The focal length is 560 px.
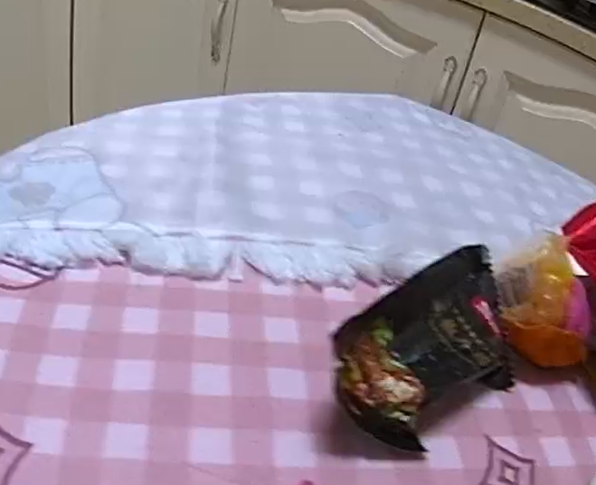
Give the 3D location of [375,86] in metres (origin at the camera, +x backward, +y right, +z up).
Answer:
(-0.888, 0.128, 0.259)

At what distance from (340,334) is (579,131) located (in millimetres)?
766

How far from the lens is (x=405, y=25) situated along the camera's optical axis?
0.819 metres

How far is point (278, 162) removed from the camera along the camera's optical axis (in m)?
0.290

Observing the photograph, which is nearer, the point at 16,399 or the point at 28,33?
the point at 16,399

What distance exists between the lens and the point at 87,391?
154 mm

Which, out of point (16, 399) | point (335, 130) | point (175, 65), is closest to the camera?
point (16, 399)

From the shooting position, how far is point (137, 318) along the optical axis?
18.2cm

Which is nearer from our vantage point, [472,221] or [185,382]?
[185,382]

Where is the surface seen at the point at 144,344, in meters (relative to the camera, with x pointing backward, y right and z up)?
(-0.174, -0.050, -0.032)

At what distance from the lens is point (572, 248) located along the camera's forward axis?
215 mm

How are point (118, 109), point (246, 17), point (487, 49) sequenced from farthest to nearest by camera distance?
point (118, 109) → point (246, 17) → point (487, 49)

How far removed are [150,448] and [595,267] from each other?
17.9cm

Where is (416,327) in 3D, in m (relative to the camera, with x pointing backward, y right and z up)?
(-0.179, 0.039, -0.027)

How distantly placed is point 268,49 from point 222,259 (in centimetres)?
80.7

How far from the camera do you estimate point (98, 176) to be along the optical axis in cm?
24.9

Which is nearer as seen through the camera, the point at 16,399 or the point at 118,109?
the point at 16,399

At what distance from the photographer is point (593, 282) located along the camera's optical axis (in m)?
0.199

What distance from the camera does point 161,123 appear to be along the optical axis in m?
0.306

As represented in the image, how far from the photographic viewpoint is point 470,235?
0.272m

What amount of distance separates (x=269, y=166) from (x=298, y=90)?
707 mm

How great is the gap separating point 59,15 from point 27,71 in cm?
13.8

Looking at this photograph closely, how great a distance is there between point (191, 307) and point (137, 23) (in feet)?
3.261
